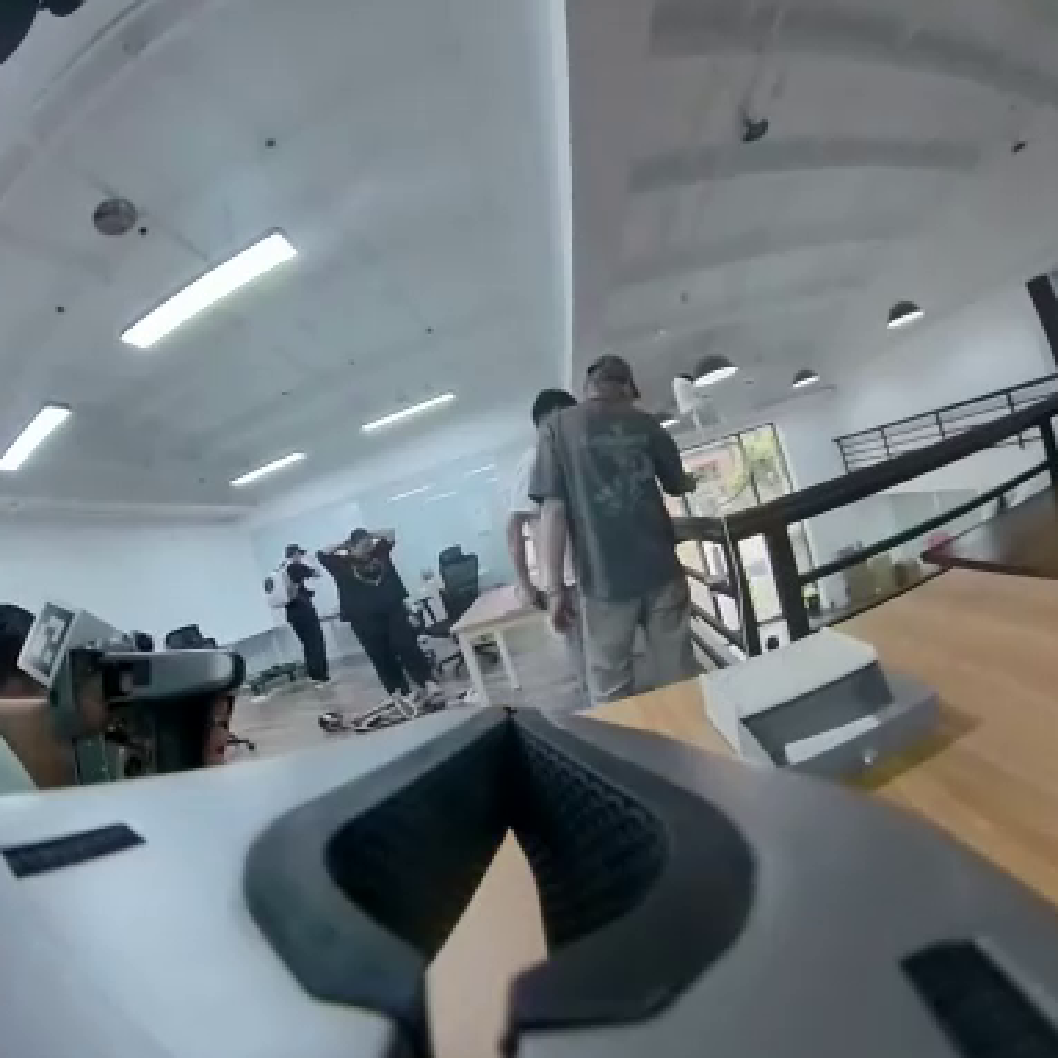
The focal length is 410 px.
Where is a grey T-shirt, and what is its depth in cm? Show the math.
Position in the image: (603, 454)
Edge pixels: (607, 401), (607, 600)
Size in the image = 600 - 401 = 199 px
True size ≈ 67.7 cm
Distance from the camera = focal length × true size / size in the image = 410 × 67.7 / 199 = 139.5 cm
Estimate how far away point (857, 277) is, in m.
4.900
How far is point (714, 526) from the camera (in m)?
1.165
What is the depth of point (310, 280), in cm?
310.1
